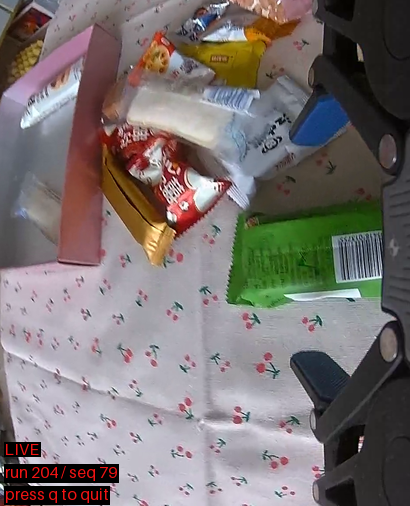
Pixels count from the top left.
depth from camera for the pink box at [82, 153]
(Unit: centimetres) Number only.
25.6
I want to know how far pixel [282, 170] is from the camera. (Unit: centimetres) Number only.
19.8
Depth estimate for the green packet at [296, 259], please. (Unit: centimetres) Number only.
15.1
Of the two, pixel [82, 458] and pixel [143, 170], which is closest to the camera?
pixel [143, 170]
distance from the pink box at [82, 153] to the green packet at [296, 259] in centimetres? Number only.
20.2
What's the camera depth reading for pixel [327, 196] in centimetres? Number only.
18.4
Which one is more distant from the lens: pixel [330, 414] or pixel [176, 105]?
pixel [176, 105]
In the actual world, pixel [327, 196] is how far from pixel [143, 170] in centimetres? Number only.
13.0
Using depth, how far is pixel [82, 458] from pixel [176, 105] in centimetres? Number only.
34.1
